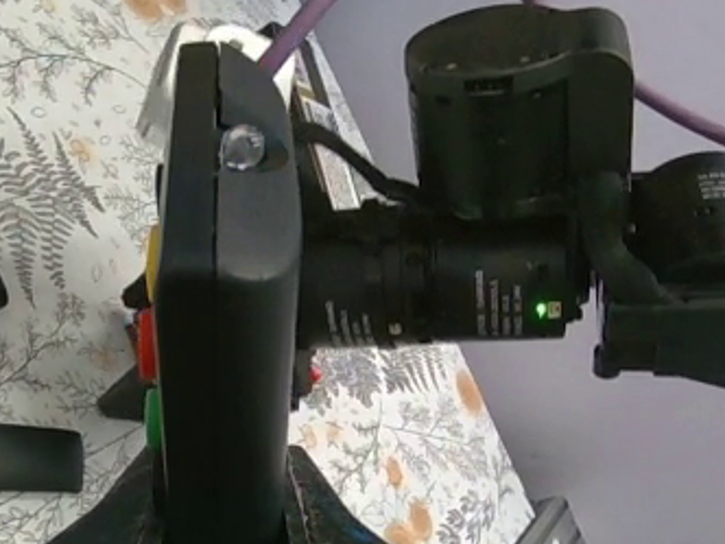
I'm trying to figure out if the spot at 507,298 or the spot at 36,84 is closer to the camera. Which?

the spot at 507,298

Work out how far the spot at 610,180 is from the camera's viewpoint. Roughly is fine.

296 mm

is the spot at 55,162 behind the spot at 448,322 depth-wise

yes

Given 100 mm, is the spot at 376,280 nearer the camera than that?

no

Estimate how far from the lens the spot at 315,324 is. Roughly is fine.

330 mm

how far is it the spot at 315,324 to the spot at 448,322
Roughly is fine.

50 mm

